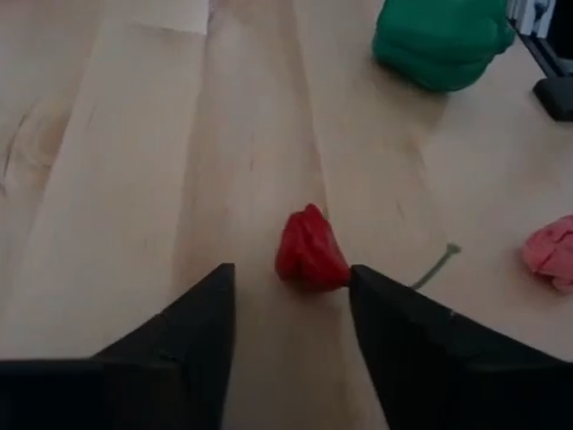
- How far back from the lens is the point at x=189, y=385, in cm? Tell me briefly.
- In camera coordinates, the point at x=189, y=385 has a depth of 6.0 centimetres.
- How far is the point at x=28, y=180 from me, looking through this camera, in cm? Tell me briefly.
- The range from the camera to the point at x=28, y=180 is 11.4 centimetres.
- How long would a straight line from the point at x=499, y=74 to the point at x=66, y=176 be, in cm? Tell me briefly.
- A string stretched from the point at x=499, y=74 to the point at x=66, y=176 would measure 22.3 centimetres.
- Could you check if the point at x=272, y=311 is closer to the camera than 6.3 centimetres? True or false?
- False.
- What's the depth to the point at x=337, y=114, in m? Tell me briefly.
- The distance between the lens and the point at x=337, y=114 is 0.169 metres.
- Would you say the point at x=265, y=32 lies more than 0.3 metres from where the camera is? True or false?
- False.
